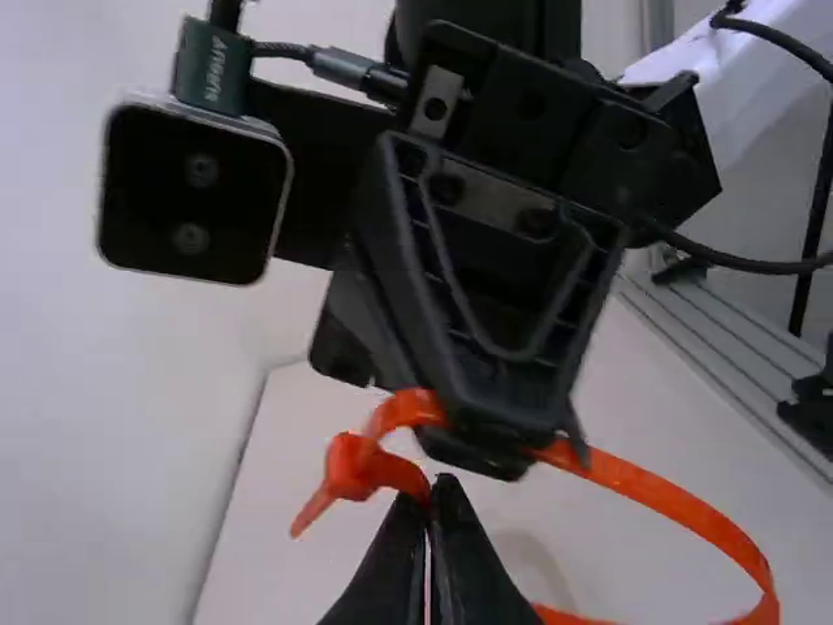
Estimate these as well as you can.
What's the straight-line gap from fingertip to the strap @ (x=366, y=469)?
Roughly 22 millimeters
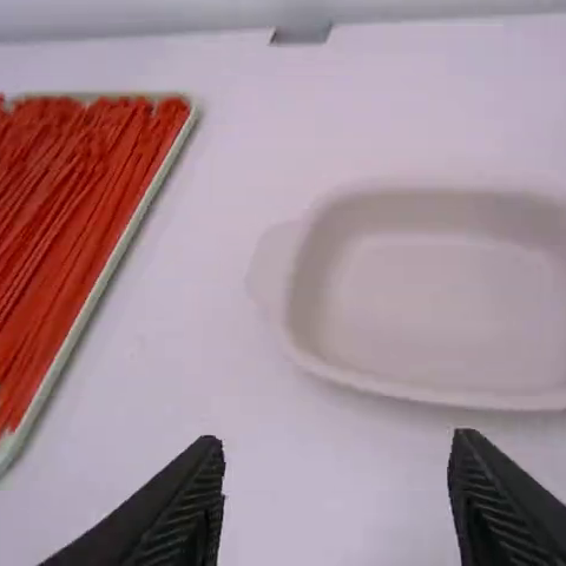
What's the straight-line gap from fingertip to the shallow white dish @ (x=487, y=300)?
Roughly 226 millimeters
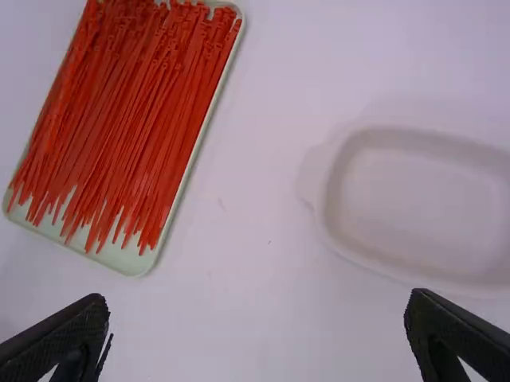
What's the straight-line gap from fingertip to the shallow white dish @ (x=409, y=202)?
Roughly 278 millimeters
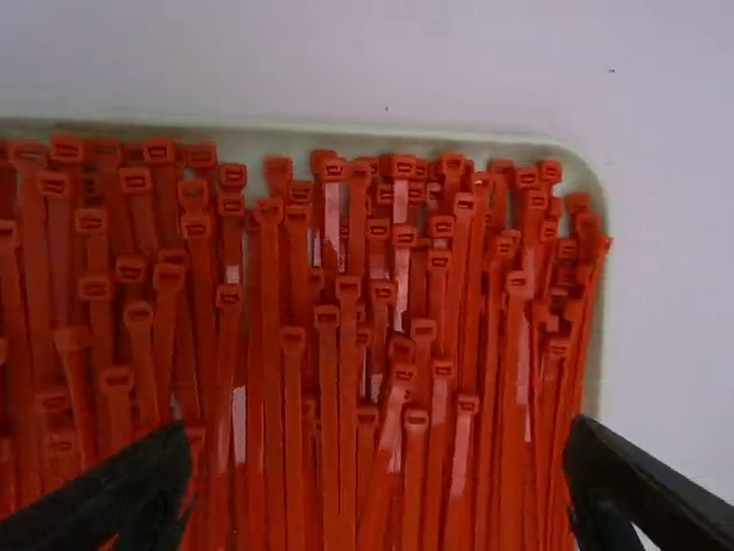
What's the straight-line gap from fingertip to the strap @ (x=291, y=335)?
Roughly 76 millimeters
